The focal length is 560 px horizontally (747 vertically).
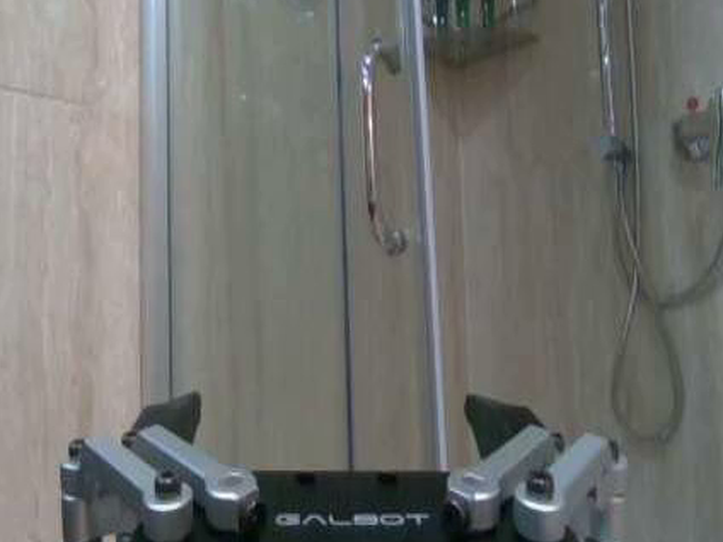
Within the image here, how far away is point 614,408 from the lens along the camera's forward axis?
1.207m

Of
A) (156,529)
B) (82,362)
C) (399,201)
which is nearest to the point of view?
(156,529)

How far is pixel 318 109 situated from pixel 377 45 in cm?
9.0

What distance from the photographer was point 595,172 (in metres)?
1.237

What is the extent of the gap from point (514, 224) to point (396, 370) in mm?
890

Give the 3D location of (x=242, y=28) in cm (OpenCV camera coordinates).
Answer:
(-15.5, -24.0, 70.2)

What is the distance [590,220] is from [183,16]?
2.954ft

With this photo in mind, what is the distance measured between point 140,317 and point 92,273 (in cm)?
8.4

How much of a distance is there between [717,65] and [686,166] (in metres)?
0.147

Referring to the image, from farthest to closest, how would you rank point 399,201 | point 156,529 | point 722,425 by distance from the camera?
point 722,425 > point 399,201 > point 156,529

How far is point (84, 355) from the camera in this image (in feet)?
2.425

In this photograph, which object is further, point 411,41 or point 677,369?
point 677,369

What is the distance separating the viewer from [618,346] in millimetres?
1207

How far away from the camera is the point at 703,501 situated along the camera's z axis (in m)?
1.111

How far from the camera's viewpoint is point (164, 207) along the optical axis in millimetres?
797

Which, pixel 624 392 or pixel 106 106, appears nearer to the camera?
pixel 106 106

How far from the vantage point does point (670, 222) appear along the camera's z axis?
114.5 centimetres

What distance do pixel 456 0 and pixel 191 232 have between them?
840mm

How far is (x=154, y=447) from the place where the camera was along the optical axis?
5.52 inches

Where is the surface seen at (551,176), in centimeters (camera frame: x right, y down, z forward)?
(42.6, -16.6, 130.3)

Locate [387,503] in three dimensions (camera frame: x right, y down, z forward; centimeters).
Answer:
(0.6, 4.0, 13.2)

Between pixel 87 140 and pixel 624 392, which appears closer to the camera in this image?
pixel 87 140

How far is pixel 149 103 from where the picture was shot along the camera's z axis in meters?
0.806
